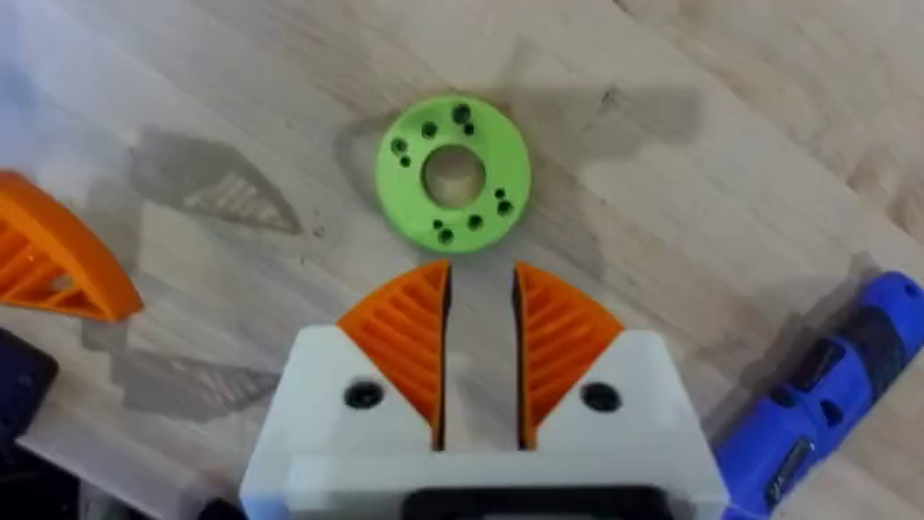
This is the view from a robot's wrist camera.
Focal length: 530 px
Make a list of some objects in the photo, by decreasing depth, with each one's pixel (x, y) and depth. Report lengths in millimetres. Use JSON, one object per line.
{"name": "black plastic part", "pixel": [26, 371], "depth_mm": 336}
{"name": "black plastic part", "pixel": [823, 356], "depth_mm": 323}
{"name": "blue electric screwdriver", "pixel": [790, 429], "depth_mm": 320}
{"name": "black plastic part", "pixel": [869, 330], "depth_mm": 316}
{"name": "green ring", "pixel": [429, 124], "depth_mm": 299}
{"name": "orange plastic part", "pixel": [49, 260], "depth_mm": 166}
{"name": "orange plastic part", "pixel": [400, 325], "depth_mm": 136}
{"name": "orange plastic part", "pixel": [562, 331], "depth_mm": 134}

